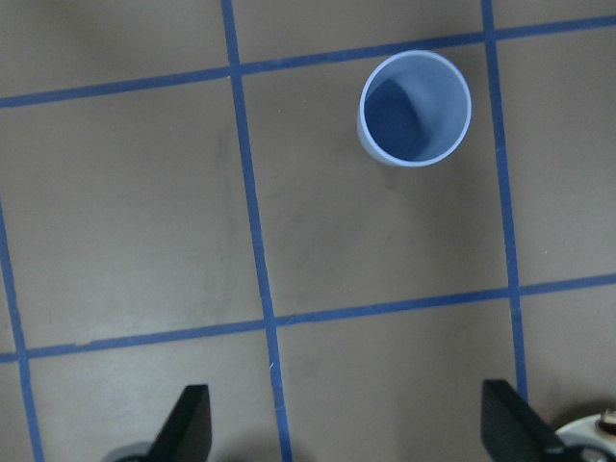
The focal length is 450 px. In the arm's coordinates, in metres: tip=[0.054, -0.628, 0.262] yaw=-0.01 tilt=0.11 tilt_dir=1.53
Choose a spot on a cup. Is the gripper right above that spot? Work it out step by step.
Cup: at (414, 115)
Spot straight below the gripper: (323, 292)
Offset right in the image ≈ 0.086 m
Offset up in the image ≈ 0.162 m
Image right, in the arm's axes = (cos(yaw), sin(yaw)) = (cos(-0.01), sin(-0.01)) = (1.000, -0.010)
Image up, in the arm's axes = (-sin(yaw), cos(yaw)) = (0.010, 1.000)
Move = offset right × image right + offset up × image up = 0.086 × (1.000, -0.010) + 0.162 × (0.010, 1.000) = (0.088, 0.161) m
New position = tip + move = (0.054, -0.628) + (0.088, 0.161) = (0.142, -0.467) m
Distance to move = √(0.088² + 0.161²) = 0.183 m
Lined up (within 0.02 m)? 0.183 ≥ 0.02, so no
